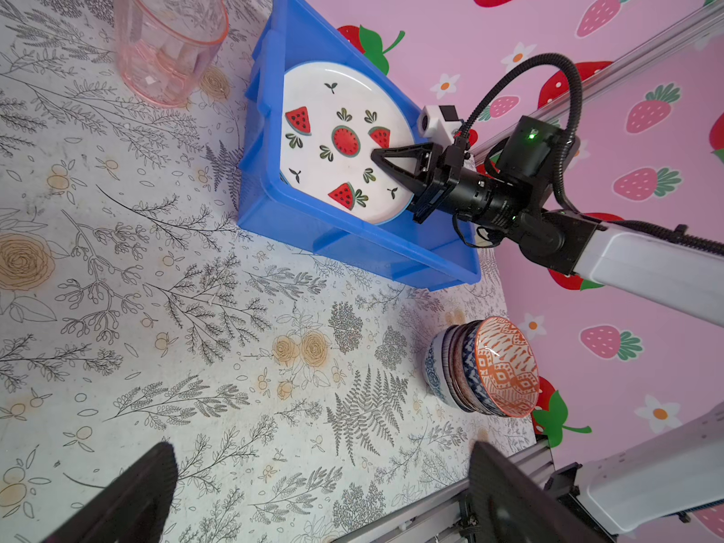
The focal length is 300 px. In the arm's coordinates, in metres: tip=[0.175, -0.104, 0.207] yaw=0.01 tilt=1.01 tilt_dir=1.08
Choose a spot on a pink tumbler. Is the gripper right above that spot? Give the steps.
Pink tumbler: pixel (169, 46)
Spot straight below the gripper: (167, 433)
Gap right in the picture ≈ -0.062 m
Gap up in the picture ≈ 0.266 m
Picture right, in the arm's axes = (cos(yaw), sin(yaw)) = (cos(0.01), sin(0.01)) = (1.000, 0.010)
Picture up, in the arm's axes = (-sin(yaw), cos(yaw)) = (-0.010, 1.000)
Move = gap right × picture right + gap up × picture up = -0.062 × (1.000, 0.010) + 0.266 × (-0.010, 1.000) = (-0.065, 0.265) m
Target = tip + move = (0.175, -0.104) + (-0.065, 0.265) = (0.110, 0.161) m
Length of the move = √((-0.065)² + 0.265²) = 0.273 m
Lined up (within 0.02 m)? 0.273 ≥ 0.02, so no
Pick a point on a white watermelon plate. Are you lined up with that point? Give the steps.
White watermelon plate: pixel (326, 107)
Spot straight below the gripper: (167, 433)
Gap right in the picture ≈ 0.112 m
Gap up in the picture ≈ 0.349 m
Picture right, in the arm's axes = (cos(yaw), sin(yaw)) = (cos(0.01), sin(0.01)) = (1.000, 0.010)
Picture up, in the arm's axes = (-sin(yaw), cos(yaw)) = (-0.010, 1.000)
Move = gap right × picture right + gap up × picture up = 0.112 × (1.000, 0.010) + 0.349 × (-0.010, 1.000) = (0.109, 0.350) m
Target = tip + move = (0.175, -0.104) + (0.109, 0.350) = (0.284, 0.246) m
Length of the move = √(0.109² + 0.350²) = 0.367 m
Lined up (within 0.02 m)? 0.367 ≥ 0.02, so no
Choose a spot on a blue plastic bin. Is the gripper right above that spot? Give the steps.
Blue plastic bin: pixel (350, 245)
Spot straight below the gripper: (167, 433)
Gap right in the picture ≈ 0.153 m
Gap up in the picture ≈ 0.182 m
Picture right, in the arm's axes = (cos(yaw), sin(yaw)) = (cos(0.01), sin(0.01)) = (1.000, 0.010)
Picture up, in the arm's axes = (-sin(yaw), cos(yaw)) = (-0.010, 1.000)
Move = gap right × picture right + gap up × picture up = 0.153 × (1.000, 0.010) + 0.182 × (-0.010, 1.000) = (0.151, 0.184) m
Target = tip + move = (0.175, -0.104) + (0.151, 0.184) = (0.326, 0.080) m
Length of the move = √(0.151² + 0.184²) = 0.238 m
Lined up (within 0.02 m)? 0.238 ≥ 0.02, so no
